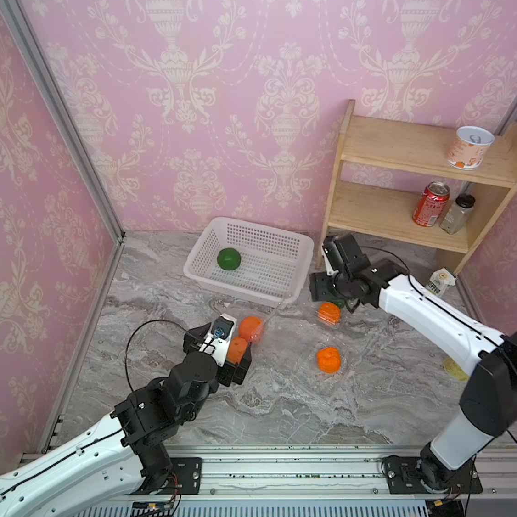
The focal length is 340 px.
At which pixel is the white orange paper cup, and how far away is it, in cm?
(469, 151), 72.4 cm
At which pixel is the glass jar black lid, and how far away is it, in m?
(455, 222), 0.898 m
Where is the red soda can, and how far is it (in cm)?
(429, 206), 88.5 cm
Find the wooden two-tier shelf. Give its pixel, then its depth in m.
(421, 151), 0.802 m
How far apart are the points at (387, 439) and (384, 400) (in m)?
0.09
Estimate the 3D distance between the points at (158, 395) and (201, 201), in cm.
72.5
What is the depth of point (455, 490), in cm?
73.1
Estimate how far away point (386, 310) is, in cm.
58.8
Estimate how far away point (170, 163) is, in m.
1.05
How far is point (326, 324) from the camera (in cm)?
94.7
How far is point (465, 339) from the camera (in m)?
0.48
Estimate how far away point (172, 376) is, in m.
0.53
